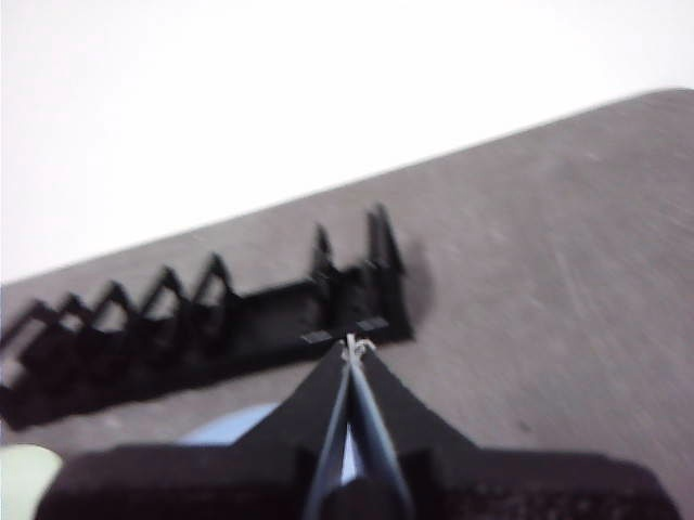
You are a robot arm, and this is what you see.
Give the pixel coordinates of the plate rack. It may not be in the frame, in which case answer "missing".
=> [207, 326]
Point to the blue plate, then give the depth in cm. It may not be in the frame, in which case answer "missing".
=> [233, 426], 38 cm
